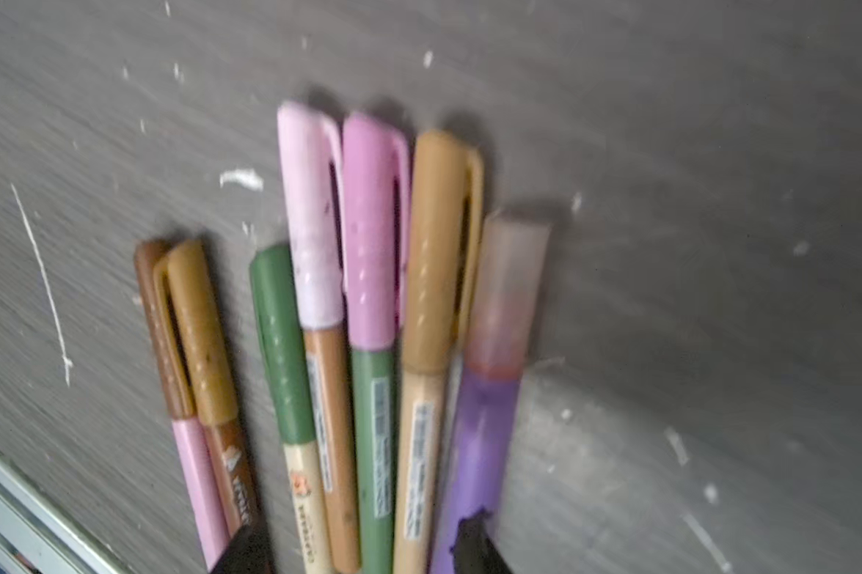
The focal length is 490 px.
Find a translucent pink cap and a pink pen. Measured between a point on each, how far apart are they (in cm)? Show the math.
Translucent pink cap: pixel (513, 239), depth ≈ 11.6 cm
Pink pen: pixel (376, 147), depth ≈ 12.5 cm
Difference in the image plane ≈ 3.9 cm
Depth difference = 12.5 − 11.6 = 0.9 cm
Straight-line distance = √(difference in the image plane² + depth difference²) = √(3.9² + 0.9²) = 4.0 cm
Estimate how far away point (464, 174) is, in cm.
12.0
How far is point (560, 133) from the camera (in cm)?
11.8
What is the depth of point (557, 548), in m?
0.14
